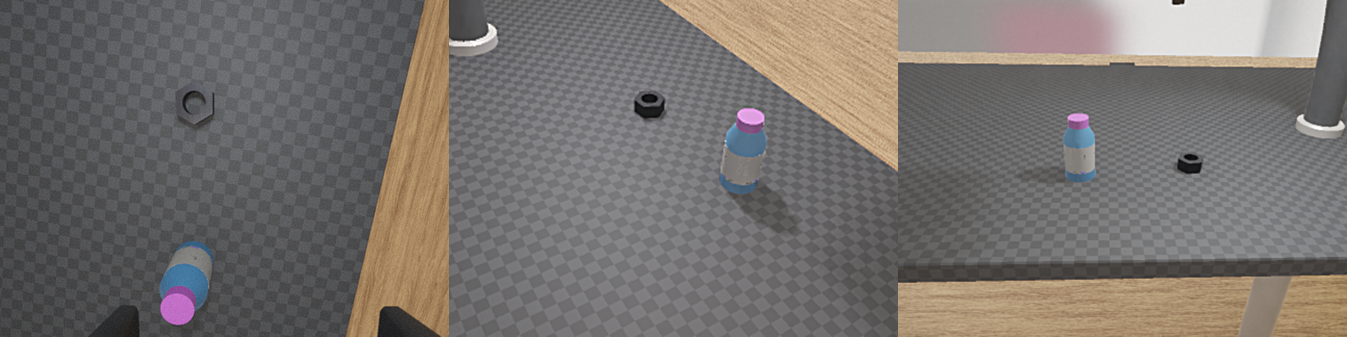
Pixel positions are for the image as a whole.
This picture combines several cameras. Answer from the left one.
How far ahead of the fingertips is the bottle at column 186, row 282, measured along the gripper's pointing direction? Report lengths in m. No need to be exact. 0.18 m
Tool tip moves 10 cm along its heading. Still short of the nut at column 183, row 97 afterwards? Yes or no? yes
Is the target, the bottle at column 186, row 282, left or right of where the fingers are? left
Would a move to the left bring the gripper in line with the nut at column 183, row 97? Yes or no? yes
